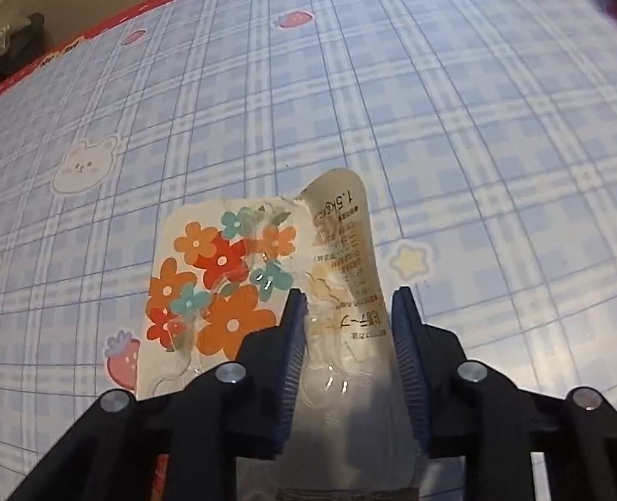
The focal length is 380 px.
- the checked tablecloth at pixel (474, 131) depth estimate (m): 0.17
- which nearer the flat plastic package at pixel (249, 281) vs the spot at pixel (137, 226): flat plastic package at pixel (249, 281)
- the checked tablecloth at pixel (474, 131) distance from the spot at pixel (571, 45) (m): 0.12
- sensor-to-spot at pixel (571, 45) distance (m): 0.18
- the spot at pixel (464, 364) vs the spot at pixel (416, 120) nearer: spot at pixel (464, 364)
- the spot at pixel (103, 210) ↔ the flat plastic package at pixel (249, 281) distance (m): 0.12
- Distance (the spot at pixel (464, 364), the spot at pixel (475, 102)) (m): 0.15
